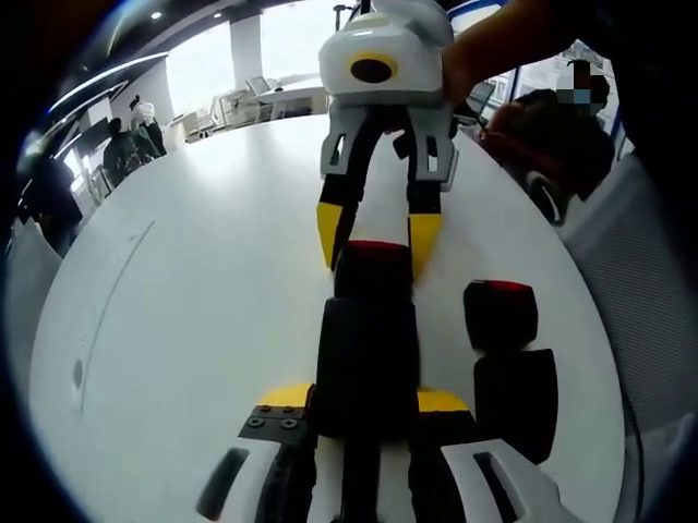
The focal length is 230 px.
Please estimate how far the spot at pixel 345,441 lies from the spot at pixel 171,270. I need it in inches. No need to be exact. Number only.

9

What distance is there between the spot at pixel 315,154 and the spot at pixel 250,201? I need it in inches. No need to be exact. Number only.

5

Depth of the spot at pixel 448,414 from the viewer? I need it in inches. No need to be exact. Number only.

3

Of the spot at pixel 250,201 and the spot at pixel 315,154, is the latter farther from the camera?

yes

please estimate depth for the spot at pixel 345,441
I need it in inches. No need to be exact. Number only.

4

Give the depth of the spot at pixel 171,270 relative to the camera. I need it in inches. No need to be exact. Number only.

7

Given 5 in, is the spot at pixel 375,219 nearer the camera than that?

no

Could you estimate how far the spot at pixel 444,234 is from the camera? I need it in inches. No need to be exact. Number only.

8

